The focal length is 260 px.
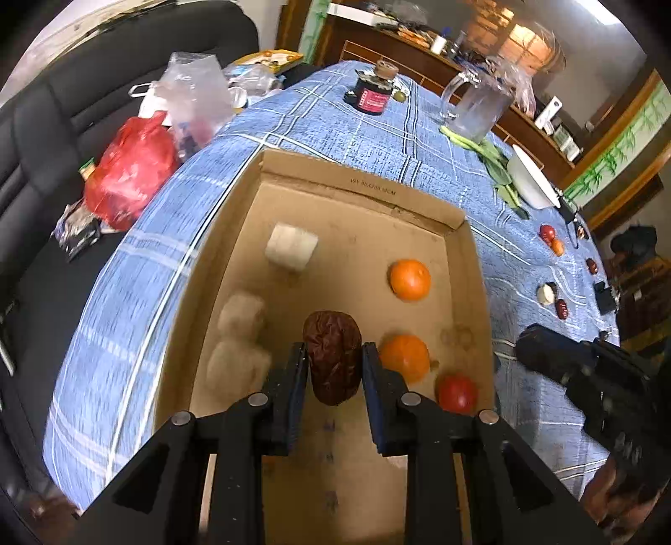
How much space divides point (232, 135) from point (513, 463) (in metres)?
0.309

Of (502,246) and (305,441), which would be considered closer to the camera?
(305,441)

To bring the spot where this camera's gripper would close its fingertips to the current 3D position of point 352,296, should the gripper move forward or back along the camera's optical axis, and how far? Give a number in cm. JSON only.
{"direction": "forward", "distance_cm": 5.7}

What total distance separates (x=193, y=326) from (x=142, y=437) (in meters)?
0.082

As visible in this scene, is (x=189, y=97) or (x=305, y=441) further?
(x=189, y=97)

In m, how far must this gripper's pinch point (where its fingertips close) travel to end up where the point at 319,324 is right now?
0.022

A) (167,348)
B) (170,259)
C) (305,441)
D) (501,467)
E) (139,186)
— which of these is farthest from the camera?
(139,186)

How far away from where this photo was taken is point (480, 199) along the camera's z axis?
0.310m

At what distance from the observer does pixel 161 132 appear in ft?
1.381

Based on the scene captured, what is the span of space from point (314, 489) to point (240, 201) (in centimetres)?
20.3

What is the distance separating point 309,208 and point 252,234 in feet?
0.184

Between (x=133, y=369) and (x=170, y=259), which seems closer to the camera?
(x=133, y=369)

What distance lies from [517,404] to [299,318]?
0.235 metres

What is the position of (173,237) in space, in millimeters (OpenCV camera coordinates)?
(-119, -33, 162)

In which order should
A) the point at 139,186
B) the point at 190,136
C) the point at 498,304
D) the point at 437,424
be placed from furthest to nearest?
the point at 190,136 → the point at 139,186 → the point at 498,304 → the point at 437,424

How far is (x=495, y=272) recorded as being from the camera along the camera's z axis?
0.250 meters

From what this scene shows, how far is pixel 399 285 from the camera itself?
7.32 inches

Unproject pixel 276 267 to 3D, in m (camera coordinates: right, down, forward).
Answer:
(-0.041, -0.011, 0.181)

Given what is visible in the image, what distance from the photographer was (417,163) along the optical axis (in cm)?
27.4

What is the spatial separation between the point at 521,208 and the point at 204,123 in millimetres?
694

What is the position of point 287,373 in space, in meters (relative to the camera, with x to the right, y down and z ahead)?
(-0.018, 0.035, 0.094)

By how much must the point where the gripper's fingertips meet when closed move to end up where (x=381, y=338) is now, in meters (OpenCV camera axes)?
(0.034, 0.006, 0.049)

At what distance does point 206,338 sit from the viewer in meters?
0.145

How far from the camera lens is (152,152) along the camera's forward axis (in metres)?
0.399

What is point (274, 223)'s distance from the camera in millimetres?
198

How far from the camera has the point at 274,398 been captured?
0.080 m

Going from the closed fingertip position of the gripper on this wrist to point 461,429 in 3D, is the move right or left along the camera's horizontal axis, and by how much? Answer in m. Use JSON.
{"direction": "right", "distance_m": 0.040}
